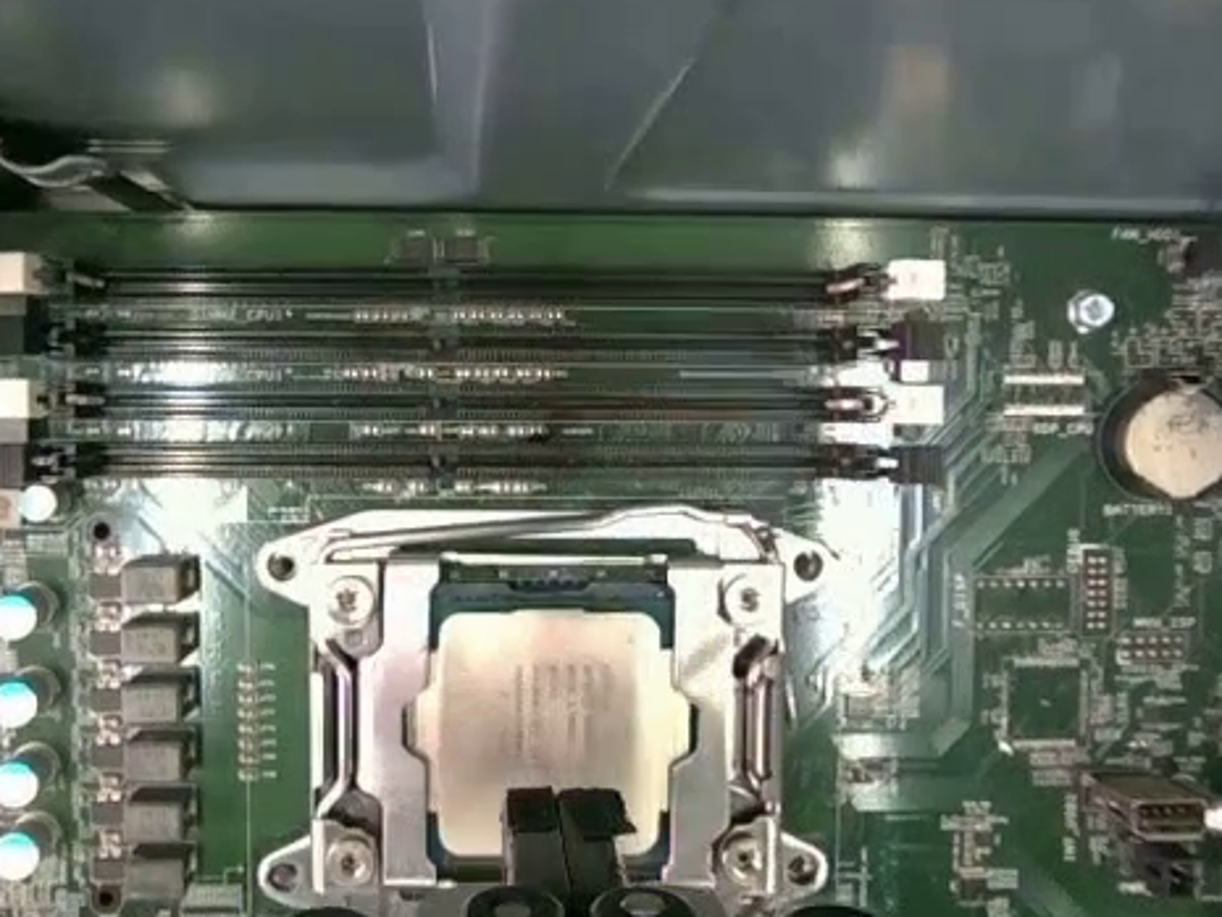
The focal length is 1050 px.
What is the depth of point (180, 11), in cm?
10.6
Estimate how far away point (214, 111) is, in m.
0.141
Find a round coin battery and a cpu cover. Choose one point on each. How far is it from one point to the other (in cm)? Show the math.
Round coin battery: at (1162, 432), depth ≈ 18.5 cm
Cpu cover: at (369, 700), depth ≈ 18.1 cm
Difference across the image ≈ 14.9 cm
Depth difference = 18.5 - 18.1 = 0.4 cm
Distance = √(difference across the image² + depth difference²) = √(14.9² + 0.4²) = 14.9 cm
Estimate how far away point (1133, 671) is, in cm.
19.2
